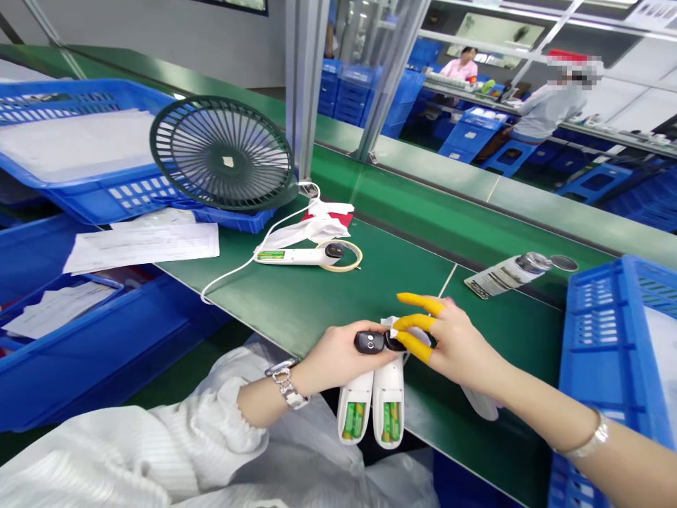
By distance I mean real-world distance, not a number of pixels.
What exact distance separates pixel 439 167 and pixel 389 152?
20.6 centimetres

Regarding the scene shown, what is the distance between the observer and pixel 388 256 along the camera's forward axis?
435 mm

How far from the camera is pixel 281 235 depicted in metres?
0.42

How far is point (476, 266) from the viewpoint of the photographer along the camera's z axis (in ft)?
1.51

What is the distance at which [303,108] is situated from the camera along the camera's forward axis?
1.230ft

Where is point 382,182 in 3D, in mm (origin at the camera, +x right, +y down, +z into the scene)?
(142, -304, 713)

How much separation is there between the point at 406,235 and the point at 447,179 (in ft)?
1.41

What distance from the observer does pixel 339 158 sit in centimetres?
78.5

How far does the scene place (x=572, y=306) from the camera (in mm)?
409

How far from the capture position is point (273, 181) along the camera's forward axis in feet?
1.05

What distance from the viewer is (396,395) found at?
0.824 feet

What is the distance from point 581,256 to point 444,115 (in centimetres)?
408.6

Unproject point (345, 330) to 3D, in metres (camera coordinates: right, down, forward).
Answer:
(0.008, 0.119, 0.257)

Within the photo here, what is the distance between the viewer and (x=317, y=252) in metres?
0.37

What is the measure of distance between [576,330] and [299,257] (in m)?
0.50

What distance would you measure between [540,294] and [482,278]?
0.22 meters

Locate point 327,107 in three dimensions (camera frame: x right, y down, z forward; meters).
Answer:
(-0.138, -2.391, 2.737)

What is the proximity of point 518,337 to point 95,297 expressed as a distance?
1077mm
